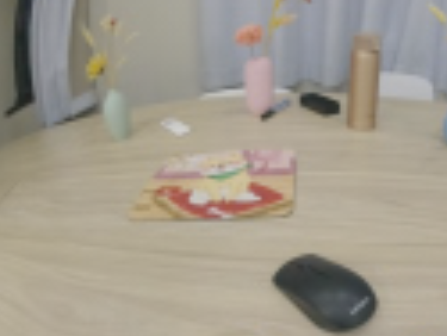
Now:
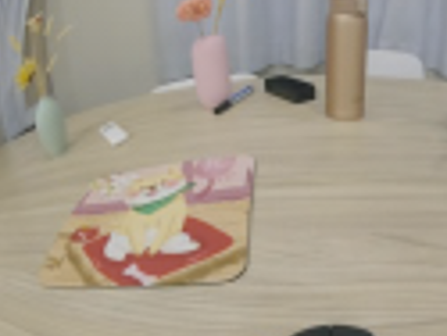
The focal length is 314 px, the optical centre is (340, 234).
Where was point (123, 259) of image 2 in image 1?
[205, 204]
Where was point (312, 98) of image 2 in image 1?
[337, 112]
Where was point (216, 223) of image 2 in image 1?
[271, 186]
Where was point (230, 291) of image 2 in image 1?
[283, 222]
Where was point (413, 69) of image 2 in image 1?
[423, 91]
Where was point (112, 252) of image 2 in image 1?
[195, 200]
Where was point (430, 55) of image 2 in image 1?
[440, 78]
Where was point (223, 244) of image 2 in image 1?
[277, 198]
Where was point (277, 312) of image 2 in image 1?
[312, 233]
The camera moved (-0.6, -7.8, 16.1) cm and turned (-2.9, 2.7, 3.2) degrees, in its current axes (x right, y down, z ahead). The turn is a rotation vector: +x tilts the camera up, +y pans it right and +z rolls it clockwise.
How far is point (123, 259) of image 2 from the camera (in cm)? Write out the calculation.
In image 1: (205, 204)
Lens distortion: too large to triangulate
Depth ~ 24.9 cm
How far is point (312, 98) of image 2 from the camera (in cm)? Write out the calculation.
In image 1: (337, 112)
Lens distortion: too large to triangulate
Depth ~ 55.9 cm
